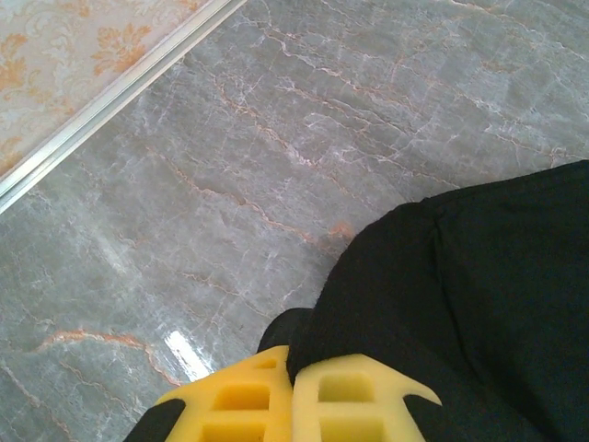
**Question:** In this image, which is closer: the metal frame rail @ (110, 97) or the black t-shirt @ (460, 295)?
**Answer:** The closer one is the black t-shirt.

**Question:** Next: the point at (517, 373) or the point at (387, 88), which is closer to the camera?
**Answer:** Going with the point at (517, 373).

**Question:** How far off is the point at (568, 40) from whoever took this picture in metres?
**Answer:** Its depth is about 0.234 m.

